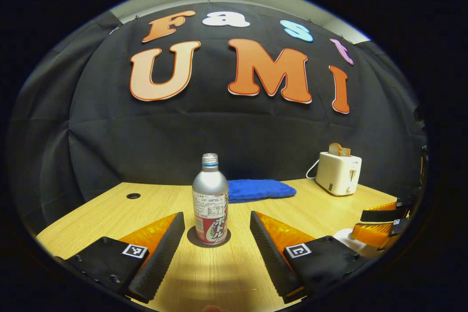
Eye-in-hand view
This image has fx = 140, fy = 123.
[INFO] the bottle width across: 5.2 cm
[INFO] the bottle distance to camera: 19.3 cm
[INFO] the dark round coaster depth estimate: 23.7 cm
